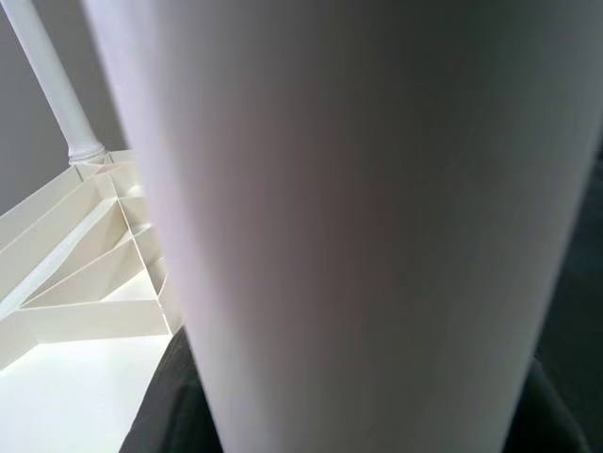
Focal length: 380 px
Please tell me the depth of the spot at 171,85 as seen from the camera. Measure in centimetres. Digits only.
4.7

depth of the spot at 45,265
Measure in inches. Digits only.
13.1

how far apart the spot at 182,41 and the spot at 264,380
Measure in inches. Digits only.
2.0

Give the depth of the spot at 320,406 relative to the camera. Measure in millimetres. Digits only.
61

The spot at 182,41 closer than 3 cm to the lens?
No

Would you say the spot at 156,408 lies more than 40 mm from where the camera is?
Yes

